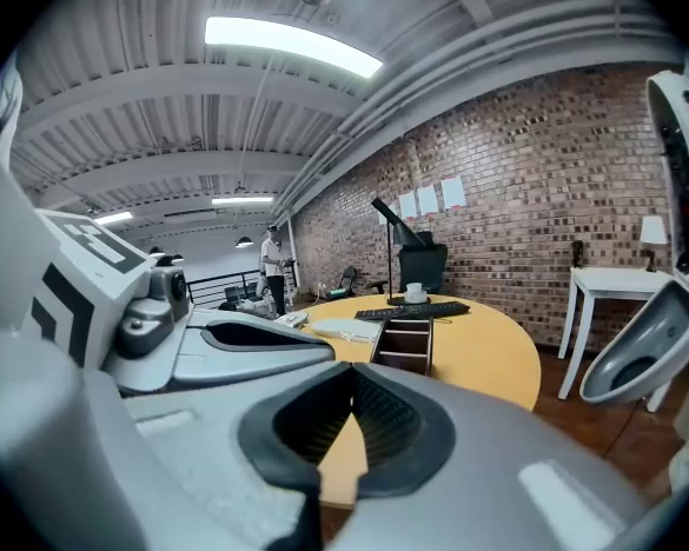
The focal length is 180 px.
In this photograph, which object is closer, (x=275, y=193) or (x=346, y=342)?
(x=346, y=342)

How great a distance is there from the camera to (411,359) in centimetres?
27.5

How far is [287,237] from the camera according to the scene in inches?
206.18

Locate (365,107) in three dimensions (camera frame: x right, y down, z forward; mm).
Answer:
(207, -1815, 1481)

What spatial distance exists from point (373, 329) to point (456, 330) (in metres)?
0.268

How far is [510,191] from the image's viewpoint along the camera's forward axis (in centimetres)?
105.9

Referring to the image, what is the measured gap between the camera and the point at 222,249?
4740 millimetres

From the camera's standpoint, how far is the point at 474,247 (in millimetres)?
1442

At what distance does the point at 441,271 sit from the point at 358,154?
2.177m

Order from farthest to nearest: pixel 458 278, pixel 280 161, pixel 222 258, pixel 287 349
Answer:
pixel 222 258, pixel 280 161, pixel 458 278, pixel 287 349

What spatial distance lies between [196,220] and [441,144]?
5682mm

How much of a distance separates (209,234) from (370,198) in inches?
190.08

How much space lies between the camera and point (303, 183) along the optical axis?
3313 mm

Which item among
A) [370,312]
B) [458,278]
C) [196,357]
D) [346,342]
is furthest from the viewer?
[458,278]

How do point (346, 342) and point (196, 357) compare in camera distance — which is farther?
point (346, 342)

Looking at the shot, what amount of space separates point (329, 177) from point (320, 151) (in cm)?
87.9

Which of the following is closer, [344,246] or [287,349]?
[287,349]

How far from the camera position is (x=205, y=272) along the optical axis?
4.515 metres

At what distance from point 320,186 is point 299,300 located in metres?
2.774

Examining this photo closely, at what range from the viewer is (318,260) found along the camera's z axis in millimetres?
4077

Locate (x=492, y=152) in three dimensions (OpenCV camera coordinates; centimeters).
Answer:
(129.7, -109.1, 107.9)

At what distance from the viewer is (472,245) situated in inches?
56.98

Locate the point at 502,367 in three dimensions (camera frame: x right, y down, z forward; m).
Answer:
(0.335, 0.201, 0.276)
